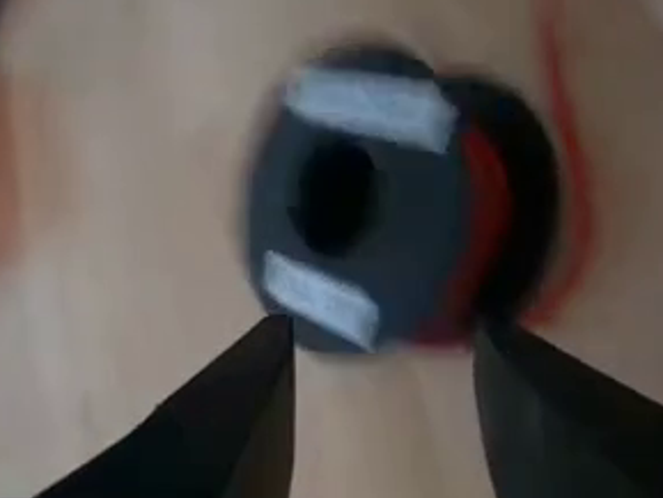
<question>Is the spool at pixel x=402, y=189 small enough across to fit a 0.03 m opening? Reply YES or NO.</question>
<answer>NO</answer>
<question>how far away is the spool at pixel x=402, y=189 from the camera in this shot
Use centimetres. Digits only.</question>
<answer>15.4</answer>
